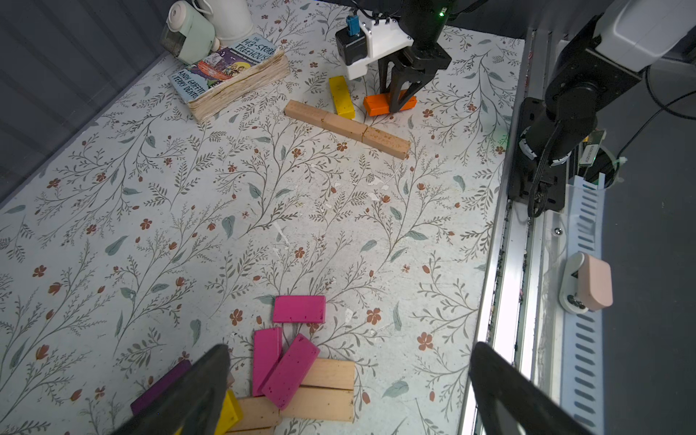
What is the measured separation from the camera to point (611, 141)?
382 mm

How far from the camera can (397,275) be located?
311 millimetres

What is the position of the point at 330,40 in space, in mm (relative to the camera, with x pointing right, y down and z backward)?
(-37, -353, -521)

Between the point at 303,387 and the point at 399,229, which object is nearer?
the point at 303,387

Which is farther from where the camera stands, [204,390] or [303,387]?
[303,387]

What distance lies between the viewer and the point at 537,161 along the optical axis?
14.17 inches

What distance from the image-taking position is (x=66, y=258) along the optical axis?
33.9 centimetres

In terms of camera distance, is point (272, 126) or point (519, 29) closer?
point (272, 126)

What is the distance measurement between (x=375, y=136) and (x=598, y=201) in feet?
1.069

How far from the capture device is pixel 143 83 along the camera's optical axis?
0.488m

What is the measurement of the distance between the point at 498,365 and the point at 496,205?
0.318 metres

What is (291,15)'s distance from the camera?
22.27 inches

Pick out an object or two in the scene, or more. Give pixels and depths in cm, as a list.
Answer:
- yellow block (341, 96): 43.0 cm

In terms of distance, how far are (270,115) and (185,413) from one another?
1.438 ft

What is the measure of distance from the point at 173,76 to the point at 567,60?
60.5 cm

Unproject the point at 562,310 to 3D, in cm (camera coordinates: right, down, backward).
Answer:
(25.1, 10.3, -28.5)

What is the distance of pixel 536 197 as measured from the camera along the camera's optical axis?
33.3 cm

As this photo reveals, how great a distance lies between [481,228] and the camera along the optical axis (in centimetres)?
33.3
